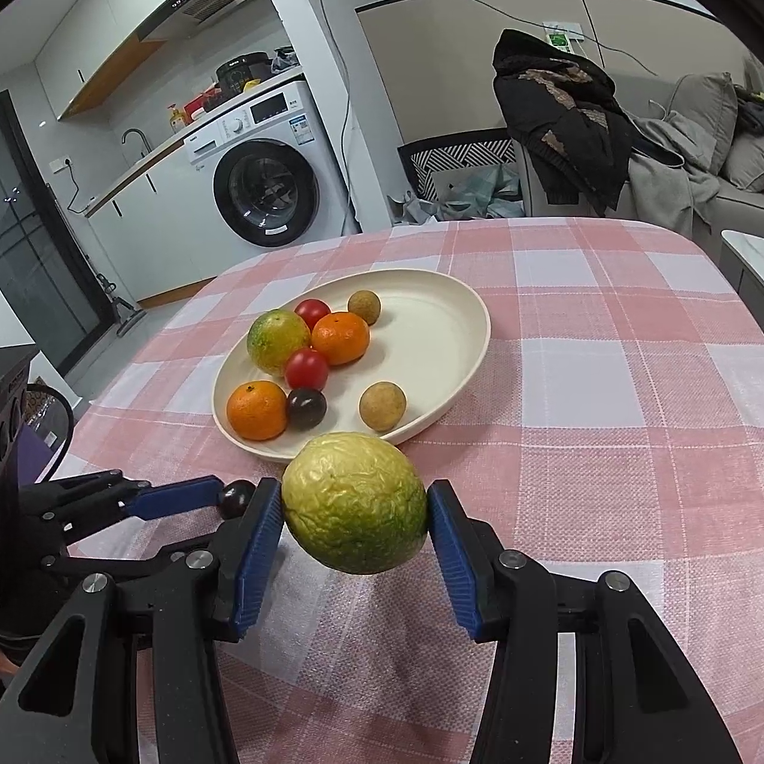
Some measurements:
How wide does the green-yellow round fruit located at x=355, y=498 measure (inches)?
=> Approx. 1.8 inches.
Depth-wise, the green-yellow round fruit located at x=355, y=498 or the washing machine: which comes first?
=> The green-yellow round fruit.
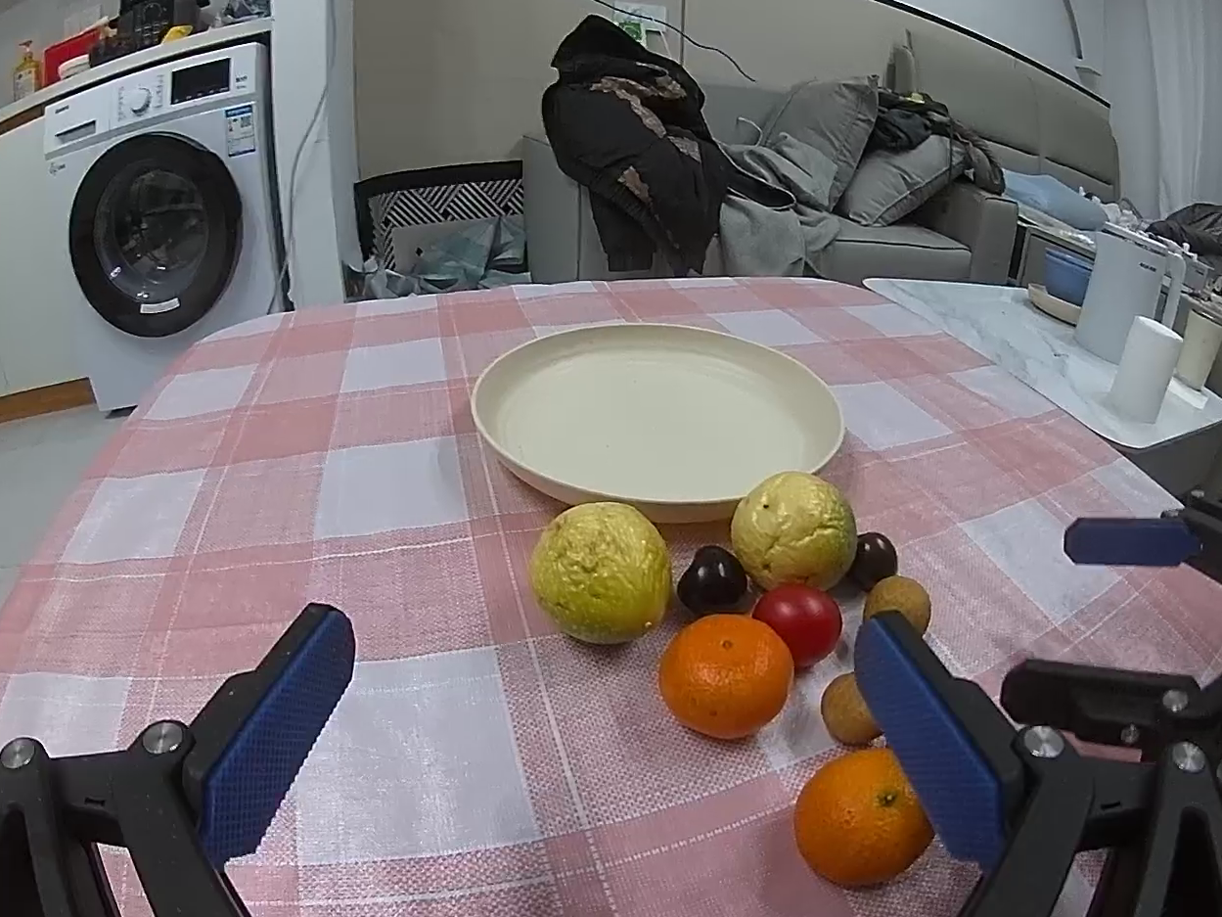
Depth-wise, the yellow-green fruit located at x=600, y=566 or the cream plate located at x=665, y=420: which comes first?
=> The yellow-green fruit.
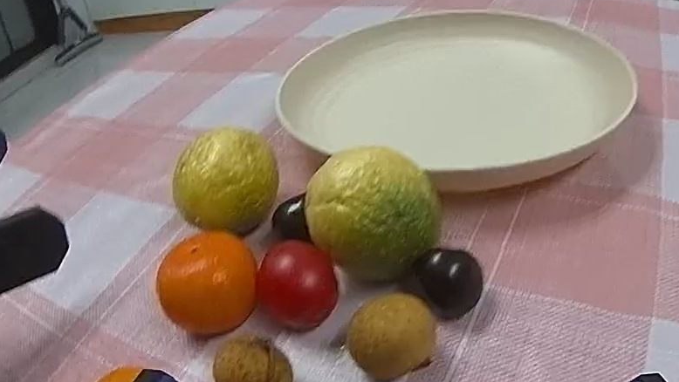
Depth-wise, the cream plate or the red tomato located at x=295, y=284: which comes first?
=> The red tomato.
